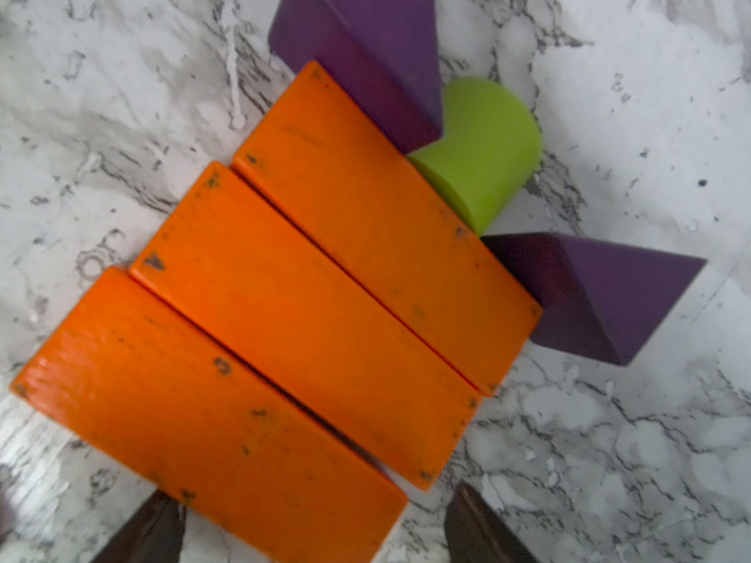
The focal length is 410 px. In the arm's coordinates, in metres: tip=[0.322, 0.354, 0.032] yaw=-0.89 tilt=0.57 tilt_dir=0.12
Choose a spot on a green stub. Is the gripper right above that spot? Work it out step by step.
Green stub: pixel (480, 149)
Where the gripper would land: (321, 514)
Gap right in the picture ≈ 0.040 m
Gap up in the picture ≈ 0.082 m
Picture right, in the arm's axes = (cos(yaw), sin(yaw)) = (cos(-0.89), sin(-0.89)) = (0.629, -0.777)
Picture up, in the arm's axes = (-sin(yaw), cos(yaw)) = (0.777, 0.629)
Move = gap right * picture right + gap up * picture up = 0.040 * (0.629, -0.777) + 0.082 * (0.777, 0.629) = (0.089, 0.020) m
Goal = tip + move = (0.322, 0.354) + (0.089, 0.020) = (0.411, 0.374) m
Length of the move = sqrt(0.089^2 + 0.020^2) = 0.091 m
Lined up (within 0.02 m)? 0.091 >= 0.02, so no
